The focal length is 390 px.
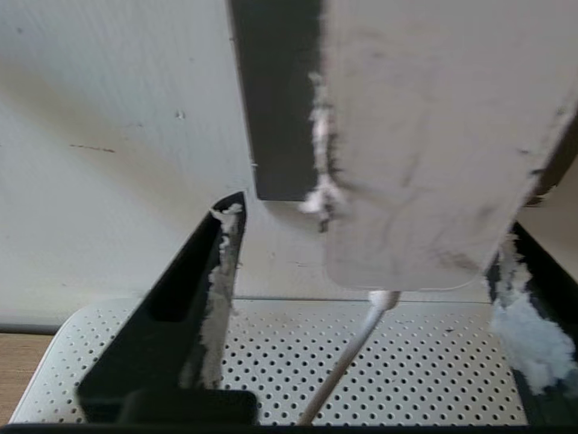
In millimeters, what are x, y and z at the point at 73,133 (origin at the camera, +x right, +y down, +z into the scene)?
(-73, -28, 140)

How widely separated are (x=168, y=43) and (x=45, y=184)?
3.38 inches

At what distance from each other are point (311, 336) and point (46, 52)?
15.5cm

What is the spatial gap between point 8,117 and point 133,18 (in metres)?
0.06

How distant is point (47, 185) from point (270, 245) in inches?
3.57

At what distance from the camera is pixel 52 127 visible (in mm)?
139

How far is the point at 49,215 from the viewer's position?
0.17m

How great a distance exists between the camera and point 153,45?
0.11 meters

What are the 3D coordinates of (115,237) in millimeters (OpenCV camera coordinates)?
(-77, 9, 181)

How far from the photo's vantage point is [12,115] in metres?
0.14

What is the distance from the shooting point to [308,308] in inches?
8.04

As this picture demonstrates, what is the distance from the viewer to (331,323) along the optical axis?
19.8 centimetres

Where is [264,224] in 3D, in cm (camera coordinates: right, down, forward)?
(-1.0, 0.3, 17.2)

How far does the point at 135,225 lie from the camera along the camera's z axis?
17.2 cm

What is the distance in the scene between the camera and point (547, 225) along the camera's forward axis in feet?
0.56

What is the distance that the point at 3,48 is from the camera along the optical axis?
0.403 ft

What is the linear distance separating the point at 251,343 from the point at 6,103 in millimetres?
140
